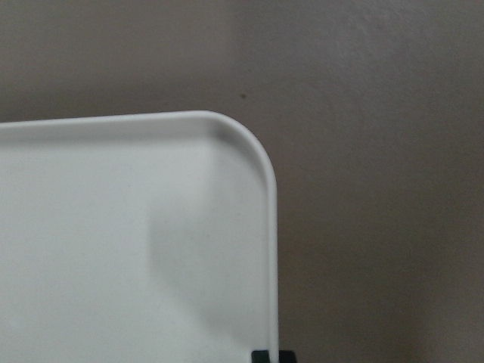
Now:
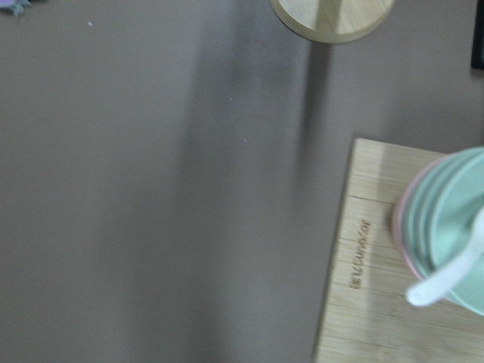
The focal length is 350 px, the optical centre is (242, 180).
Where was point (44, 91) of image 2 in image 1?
[245, 43]
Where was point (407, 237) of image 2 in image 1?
out of view
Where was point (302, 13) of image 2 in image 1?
out of view
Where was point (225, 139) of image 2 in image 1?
out of view
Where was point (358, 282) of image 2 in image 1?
out of view
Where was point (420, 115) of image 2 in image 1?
out of view
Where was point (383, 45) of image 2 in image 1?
out of view
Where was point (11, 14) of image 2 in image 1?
out of view
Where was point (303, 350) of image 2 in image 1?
out of view
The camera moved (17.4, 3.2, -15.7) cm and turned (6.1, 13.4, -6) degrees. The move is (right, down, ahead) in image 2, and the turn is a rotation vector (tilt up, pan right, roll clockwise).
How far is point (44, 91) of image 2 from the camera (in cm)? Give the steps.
In image 1: (245, 43)
Lens distortion: small
With the camera's turn undone = (245, 43) rotated by (-6.1, -13.4, 6) degrees = (176, 79)
Disparity in x = 176 - 44 = 132 px
Pixels from centre = 176 - 242 = -66 px
Depth = (focal length · move right - pixels from centre · move ahead) / disparity = (350 · 17.4 - (-66) · (-15.7)) / 132 = (6090 - 1036.2) / 132 = 5053.8 / 132 = 38.3 cm
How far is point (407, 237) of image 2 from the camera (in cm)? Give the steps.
In image 1: out of view, so can't triangulate
Depth by eye ≈ 28.6 cm
